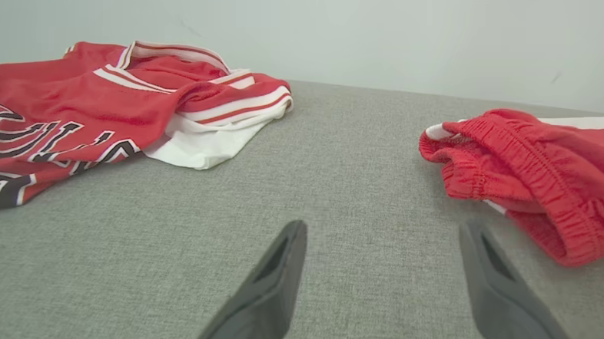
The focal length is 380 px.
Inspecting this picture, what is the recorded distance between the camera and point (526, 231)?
0.204m

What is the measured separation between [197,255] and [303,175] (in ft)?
0.307

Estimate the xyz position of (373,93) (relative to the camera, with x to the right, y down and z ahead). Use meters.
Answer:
(0.081, -0.084, 0.426)

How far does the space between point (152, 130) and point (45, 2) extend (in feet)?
1.784

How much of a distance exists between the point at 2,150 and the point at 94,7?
458mm

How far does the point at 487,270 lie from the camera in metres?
0.079

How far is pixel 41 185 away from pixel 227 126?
0.439 ft

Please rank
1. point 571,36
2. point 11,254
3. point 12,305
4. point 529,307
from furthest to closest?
point 571,36 → point 11,254 → point 12,305 → point 529,307

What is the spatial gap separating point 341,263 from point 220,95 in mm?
188

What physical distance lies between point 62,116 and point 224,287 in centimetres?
23.1

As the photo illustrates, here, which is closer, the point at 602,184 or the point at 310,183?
the point at 602,184

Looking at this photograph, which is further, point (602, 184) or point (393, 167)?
point (393, 167)

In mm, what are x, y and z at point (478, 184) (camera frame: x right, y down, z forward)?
(100, 7, 200)

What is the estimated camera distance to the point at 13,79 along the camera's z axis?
38.7 centimetres

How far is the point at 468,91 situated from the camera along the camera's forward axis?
0.593m

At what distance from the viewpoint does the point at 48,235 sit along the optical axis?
255mm

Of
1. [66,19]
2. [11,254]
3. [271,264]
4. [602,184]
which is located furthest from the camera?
[66,19]

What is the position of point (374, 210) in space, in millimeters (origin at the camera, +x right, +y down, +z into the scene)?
(48, 27, 241)

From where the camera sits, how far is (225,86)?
343mm

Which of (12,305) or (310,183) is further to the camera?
(310,183)

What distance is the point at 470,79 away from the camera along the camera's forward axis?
0.583 metres

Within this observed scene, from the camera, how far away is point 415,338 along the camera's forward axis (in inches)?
6.60

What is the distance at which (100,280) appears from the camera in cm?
22.0
